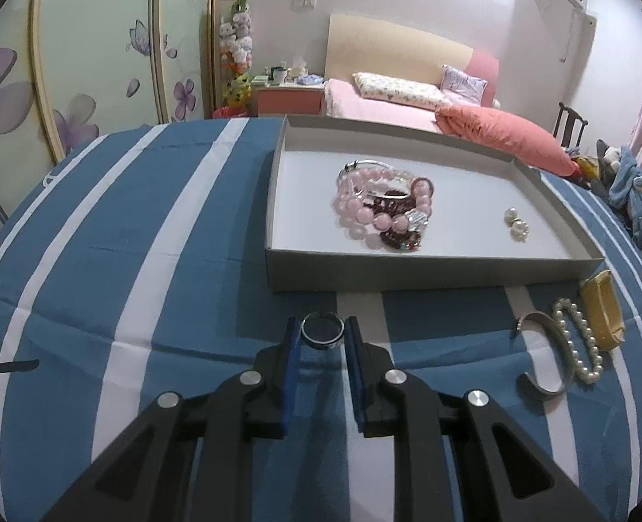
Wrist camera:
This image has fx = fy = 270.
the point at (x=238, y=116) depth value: 1.599 meters
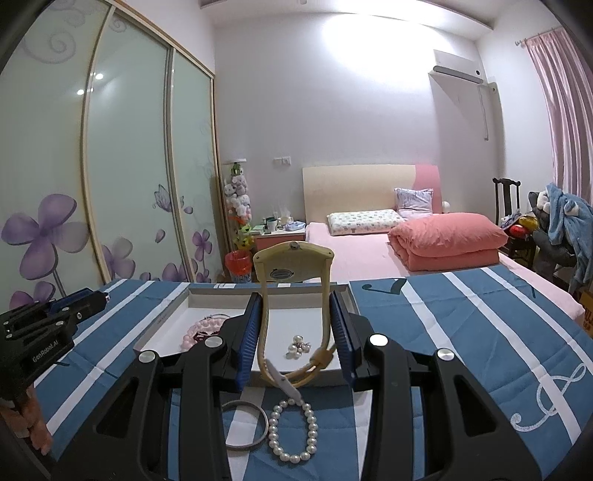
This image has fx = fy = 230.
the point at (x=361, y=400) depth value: 0.202 meters
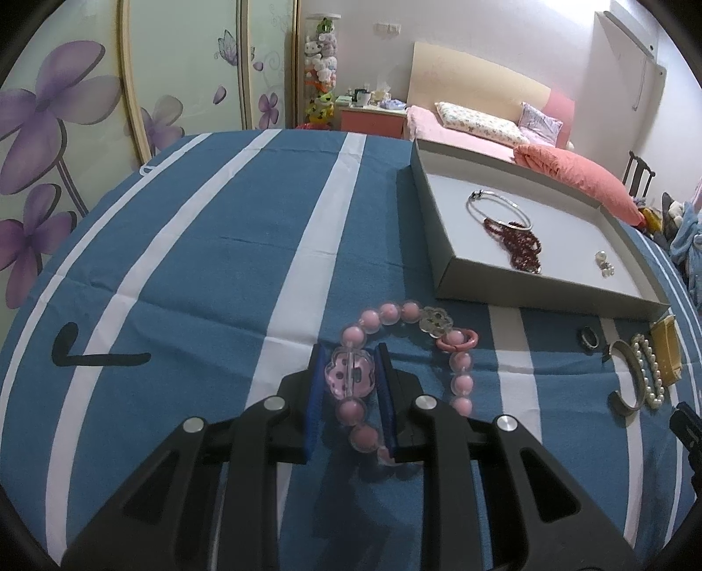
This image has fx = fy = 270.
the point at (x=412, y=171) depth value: 0.271 meters
